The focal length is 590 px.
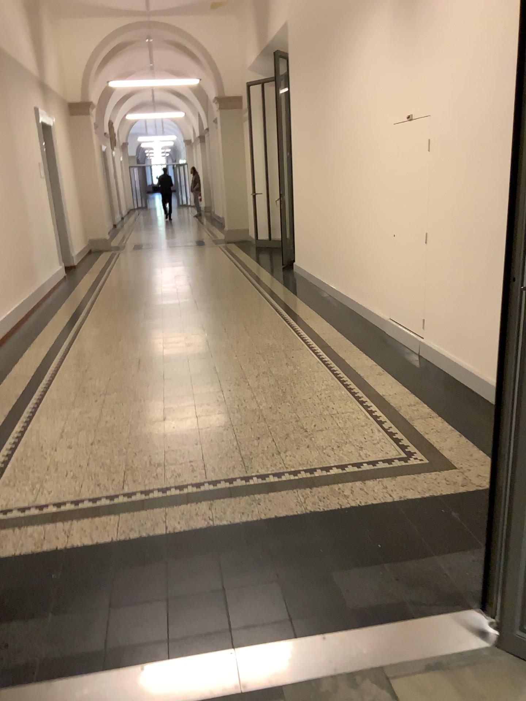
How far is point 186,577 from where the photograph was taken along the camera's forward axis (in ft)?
7.08

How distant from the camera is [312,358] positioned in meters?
4.60

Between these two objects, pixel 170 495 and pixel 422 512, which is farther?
pixel 170 495

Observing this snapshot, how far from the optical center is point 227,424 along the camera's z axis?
350 centimetres

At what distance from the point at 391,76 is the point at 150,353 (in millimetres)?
2941

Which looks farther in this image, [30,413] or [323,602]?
[30,413]

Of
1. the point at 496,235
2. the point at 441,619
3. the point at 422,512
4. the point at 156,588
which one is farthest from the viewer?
the point at 496,235

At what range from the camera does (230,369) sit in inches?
176

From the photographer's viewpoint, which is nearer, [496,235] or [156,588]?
[156,588]

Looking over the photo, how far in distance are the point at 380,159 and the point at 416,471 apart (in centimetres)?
301

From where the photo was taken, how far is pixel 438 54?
382 cm

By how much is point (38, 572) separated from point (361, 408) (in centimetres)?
208

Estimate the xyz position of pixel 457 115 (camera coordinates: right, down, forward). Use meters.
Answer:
(1.21, -1.46, 3.66)

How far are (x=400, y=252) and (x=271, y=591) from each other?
131 inches

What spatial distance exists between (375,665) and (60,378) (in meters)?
3.40

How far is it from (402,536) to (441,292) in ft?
7.55

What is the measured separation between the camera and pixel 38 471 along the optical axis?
305 cm

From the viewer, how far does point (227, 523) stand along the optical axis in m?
2.50

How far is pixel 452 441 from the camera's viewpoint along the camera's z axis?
10.2 ft

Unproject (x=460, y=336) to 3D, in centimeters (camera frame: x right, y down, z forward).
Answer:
(132, -8, 395)

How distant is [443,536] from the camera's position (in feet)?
7.59

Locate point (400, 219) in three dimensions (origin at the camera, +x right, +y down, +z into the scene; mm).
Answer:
(1087, -1035, 4684)

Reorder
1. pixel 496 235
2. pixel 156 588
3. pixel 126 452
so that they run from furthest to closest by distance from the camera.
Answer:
pixel 496 235, pixel 126 452, pixel 156 588
